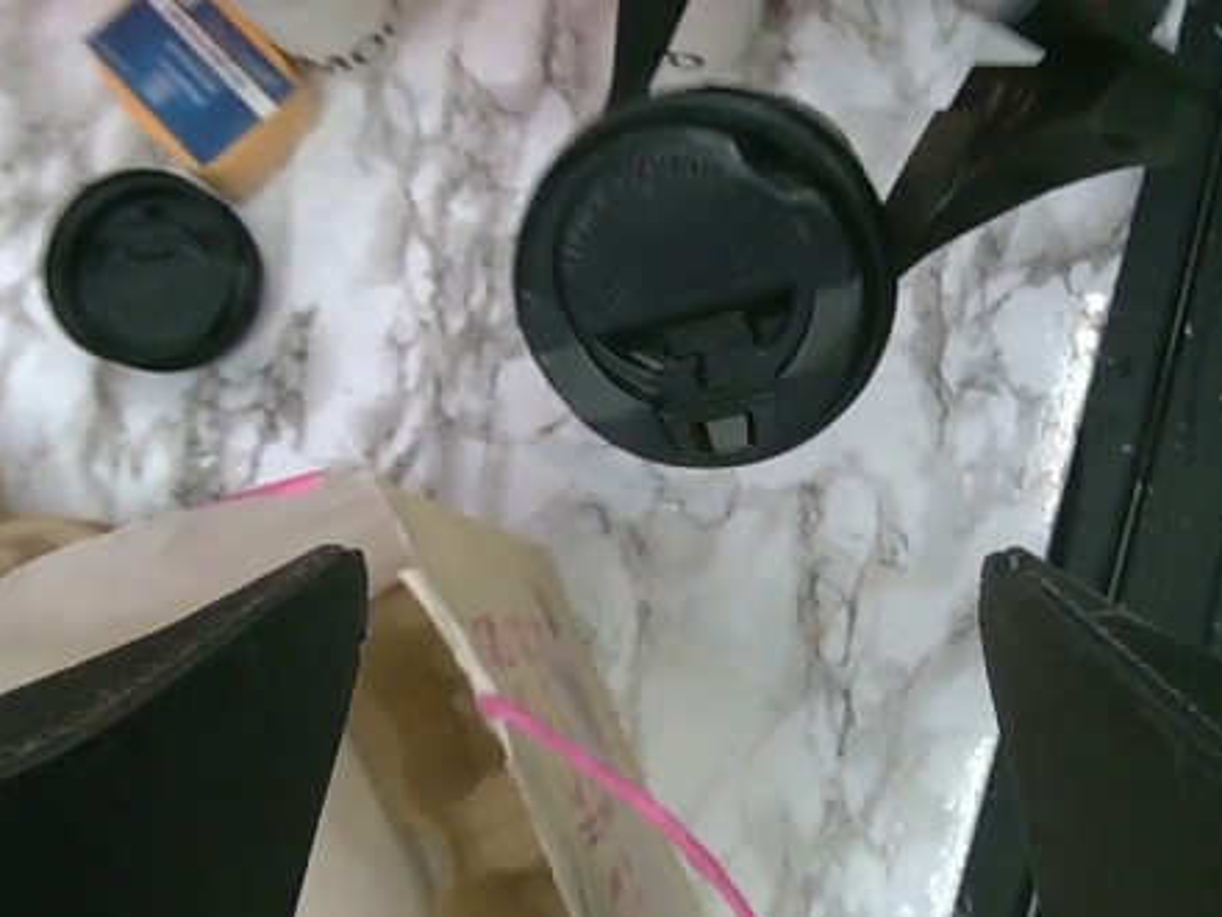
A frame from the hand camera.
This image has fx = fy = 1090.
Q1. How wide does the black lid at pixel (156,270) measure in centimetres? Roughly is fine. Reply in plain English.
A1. The black lid at pixel (156,270) measures 10 centimeters across.

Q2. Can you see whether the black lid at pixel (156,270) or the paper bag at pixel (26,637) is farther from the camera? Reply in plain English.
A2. Of the black lid at pixel (156,270) and the paper bag at pixel (26,637), the one with the larger depth is the black lid.

